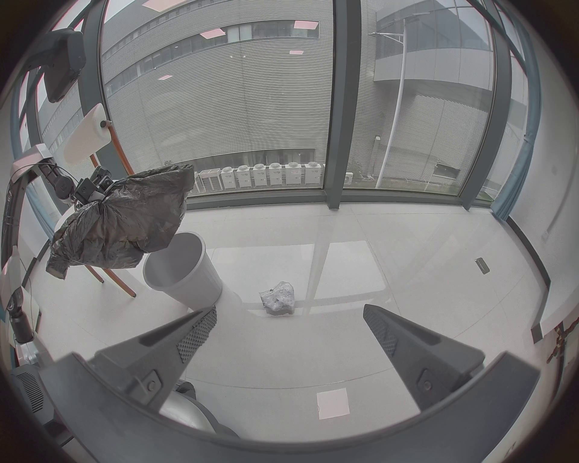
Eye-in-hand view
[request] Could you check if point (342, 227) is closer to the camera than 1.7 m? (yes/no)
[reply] Yes.
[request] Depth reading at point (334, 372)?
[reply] 0.382 m.
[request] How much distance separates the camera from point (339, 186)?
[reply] 0.843 m.
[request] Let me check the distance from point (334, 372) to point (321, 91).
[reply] 1.208 m.
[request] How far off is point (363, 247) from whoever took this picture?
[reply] 0.739 m.
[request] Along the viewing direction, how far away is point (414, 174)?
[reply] 0.947 m.
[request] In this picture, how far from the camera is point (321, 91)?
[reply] 0.636 m.
